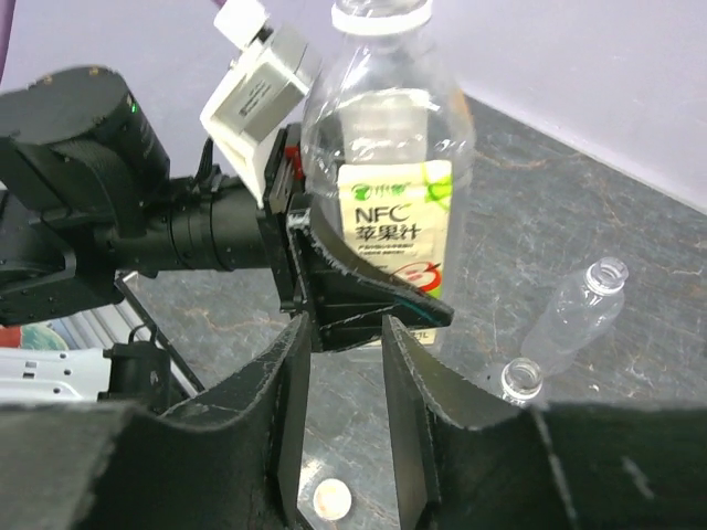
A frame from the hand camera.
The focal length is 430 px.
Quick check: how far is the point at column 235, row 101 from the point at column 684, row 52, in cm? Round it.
66 cm

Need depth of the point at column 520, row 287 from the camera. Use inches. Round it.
24 in

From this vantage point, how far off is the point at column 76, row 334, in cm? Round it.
63 cm

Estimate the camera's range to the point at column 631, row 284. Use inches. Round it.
24 in

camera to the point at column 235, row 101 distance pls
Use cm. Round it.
19 cm

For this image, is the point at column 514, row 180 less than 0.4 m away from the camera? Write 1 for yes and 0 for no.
0

